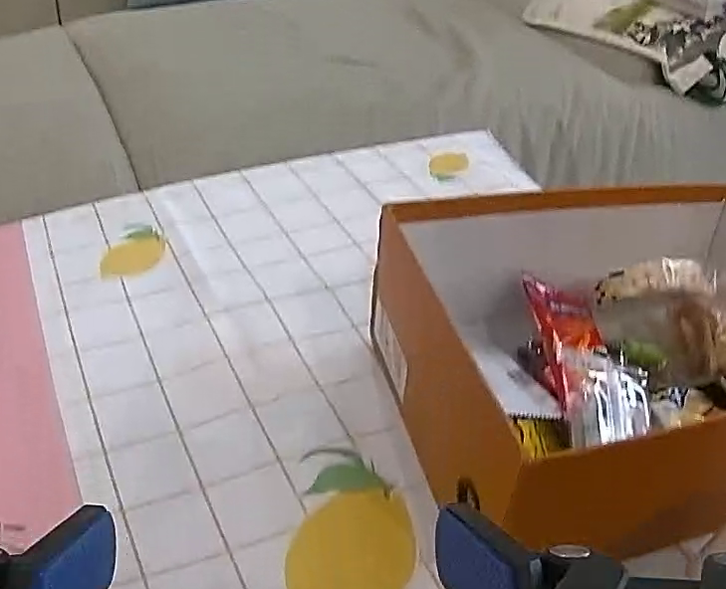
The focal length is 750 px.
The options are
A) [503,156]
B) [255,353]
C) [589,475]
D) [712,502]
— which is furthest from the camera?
[503,156]

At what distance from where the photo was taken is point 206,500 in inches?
16.28

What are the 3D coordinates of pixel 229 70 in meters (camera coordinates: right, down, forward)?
(-0.166, -0.291, 0.916)

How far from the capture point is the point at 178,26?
1046 mm

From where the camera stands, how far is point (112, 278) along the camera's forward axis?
57.6cm

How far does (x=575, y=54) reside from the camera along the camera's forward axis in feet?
3.654

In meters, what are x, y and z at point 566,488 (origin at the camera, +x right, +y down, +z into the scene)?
(0.096, 0.089, 0.330)

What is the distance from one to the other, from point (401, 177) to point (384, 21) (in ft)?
1.461

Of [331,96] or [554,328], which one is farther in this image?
[331,96]

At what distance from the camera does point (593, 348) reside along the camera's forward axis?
48.3 cm

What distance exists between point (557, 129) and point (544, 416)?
0.620m

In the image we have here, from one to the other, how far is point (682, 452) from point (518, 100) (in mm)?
679

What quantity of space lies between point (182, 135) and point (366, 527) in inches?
21.10

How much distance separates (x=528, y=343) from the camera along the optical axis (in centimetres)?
53.2

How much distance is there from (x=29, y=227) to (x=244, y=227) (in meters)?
0.201

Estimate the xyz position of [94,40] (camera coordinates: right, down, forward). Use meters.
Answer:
(-0.395, -0.390, 1.021)

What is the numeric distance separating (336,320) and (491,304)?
116mm

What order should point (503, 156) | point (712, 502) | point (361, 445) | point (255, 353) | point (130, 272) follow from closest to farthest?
1. point (712, 502)
2. point (361, 445)
3. point (255, 353)
4. point (130, 272)
5. point (503, 156)

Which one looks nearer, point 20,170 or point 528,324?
point 528,324

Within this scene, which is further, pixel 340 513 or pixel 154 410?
pixel 154 410

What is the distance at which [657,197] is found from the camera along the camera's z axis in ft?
1.707

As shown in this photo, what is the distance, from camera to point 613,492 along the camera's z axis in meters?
0.346

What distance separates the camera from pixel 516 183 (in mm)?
746
